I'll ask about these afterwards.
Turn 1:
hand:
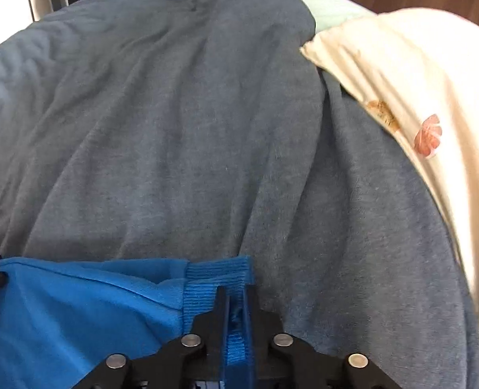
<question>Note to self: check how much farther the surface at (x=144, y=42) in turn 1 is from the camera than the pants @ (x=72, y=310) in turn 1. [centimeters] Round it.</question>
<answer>19 cm</answer>
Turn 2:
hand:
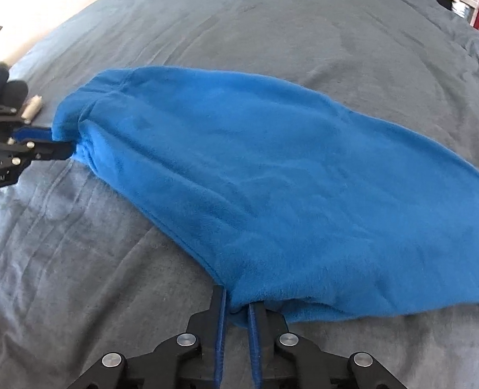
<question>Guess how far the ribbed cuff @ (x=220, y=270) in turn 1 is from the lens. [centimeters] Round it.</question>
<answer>12 cm</answer>
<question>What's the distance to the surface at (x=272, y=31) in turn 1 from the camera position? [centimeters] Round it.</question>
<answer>26 cm</answer>
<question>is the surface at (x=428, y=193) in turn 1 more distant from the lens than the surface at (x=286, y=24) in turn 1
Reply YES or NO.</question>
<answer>NO</answer>
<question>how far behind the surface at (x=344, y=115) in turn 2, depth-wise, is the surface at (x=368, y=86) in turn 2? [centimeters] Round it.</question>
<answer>4 cm</answer>
